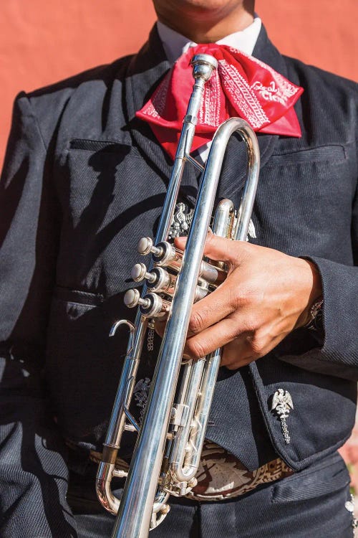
i need the depth for the spot at pixel (34, 102)
a) 1192 millimeters
b) 2357 millimeters
a
Estimate how far the decorative lapel pin at (283, 410) lies from the red bandana at (223, 98) in the physical scene.
a) 179 millimeters
b) 364 millimeters
c) 1497 millimeters
d) 738 millimeters
b
Report the depth value at the red bandana.
a) 675 millimeters
b) 1911 millimeters
c) 401 millimeters
d) 1135 millimeters
d
I want to know how far the spot at pixel (2, 255) is from the spot at pixel (312, 306).
a) 370 millimeters
b) 184 millimeters
a
Estimate the camera's range to the decorative lapel pin at (283, 410).
a) 1057 millimeters
b) 518 millimeters
a
how far away is the white shirt at (184, 43) from the camera in this shot
a) 803 millimeters
b) 542 millimeters
c) 366 millimeters
d) 1190 millimeters
d
